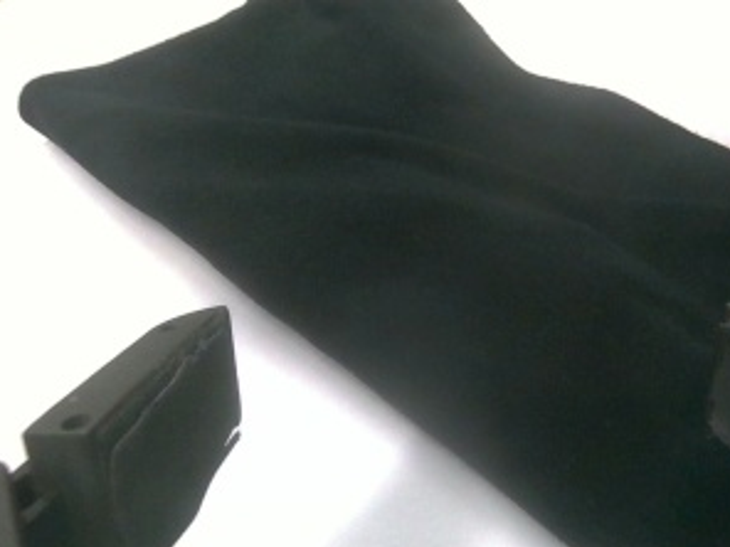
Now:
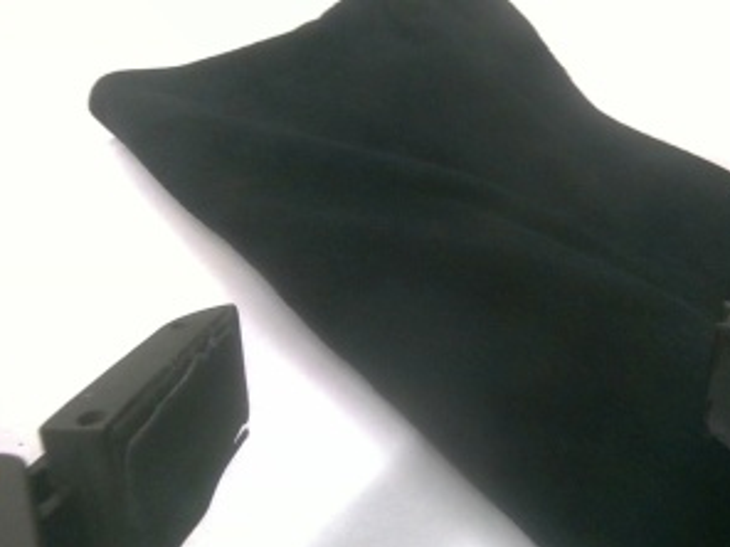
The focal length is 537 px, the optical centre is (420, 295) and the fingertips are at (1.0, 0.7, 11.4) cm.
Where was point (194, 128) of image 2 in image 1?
[127, 122]
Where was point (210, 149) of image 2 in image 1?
[147, 140]
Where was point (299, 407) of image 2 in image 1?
[293, 408]
